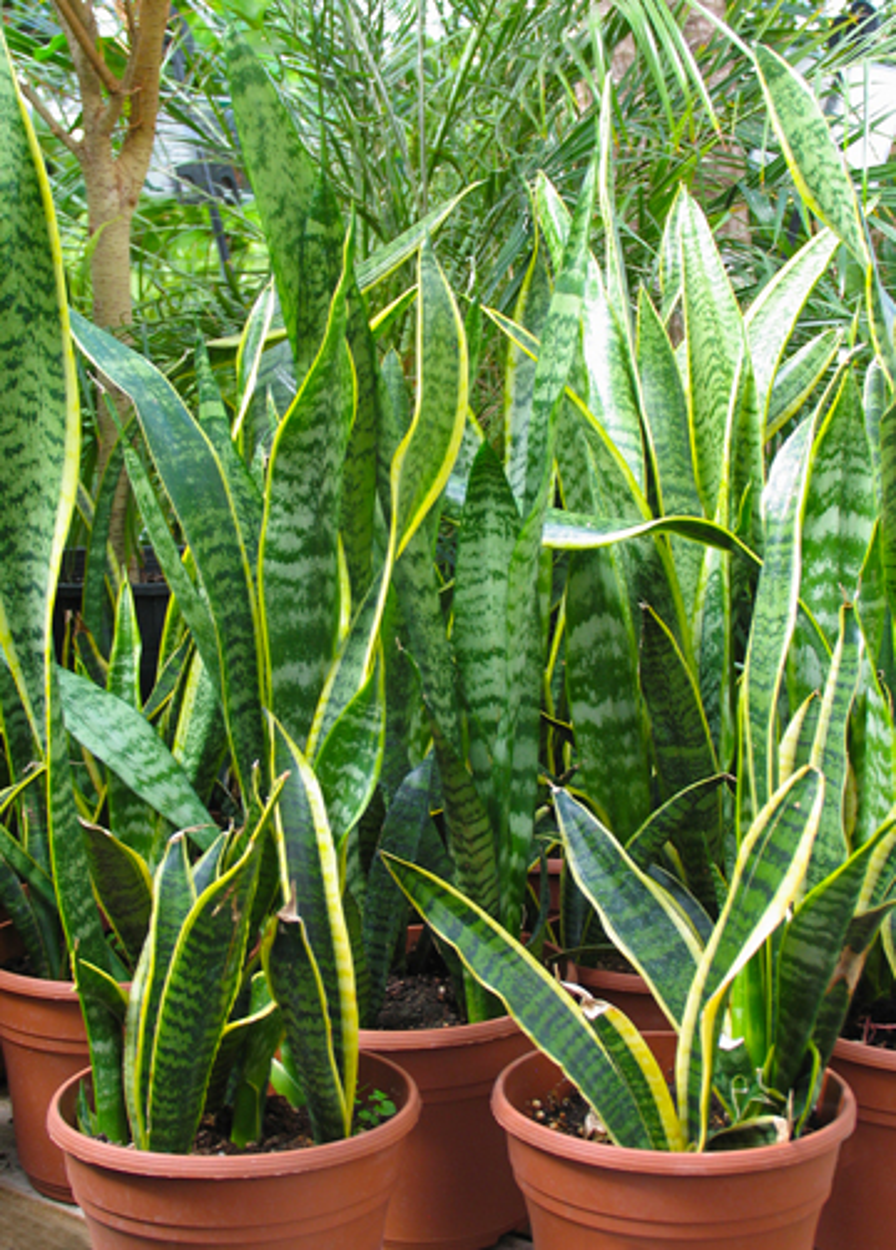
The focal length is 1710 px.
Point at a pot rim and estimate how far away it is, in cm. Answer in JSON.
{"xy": [232, 1164], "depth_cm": 96.5}
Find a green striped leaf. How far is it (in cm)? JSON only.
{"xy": [304, 526], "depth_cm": 106.4}
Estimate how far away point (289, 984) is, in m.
0.967
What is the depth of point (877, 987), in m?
1.218
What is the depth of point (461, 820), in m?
1.140
